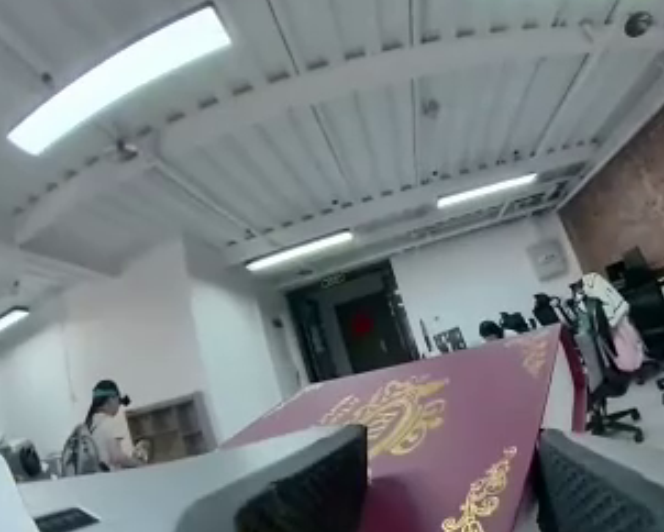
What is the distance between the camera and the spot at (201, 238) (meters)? 3.63m
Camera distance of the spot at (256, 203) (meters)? 3.31m
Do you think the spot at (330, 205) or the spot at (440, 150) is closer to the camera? The spot at (440, 150)
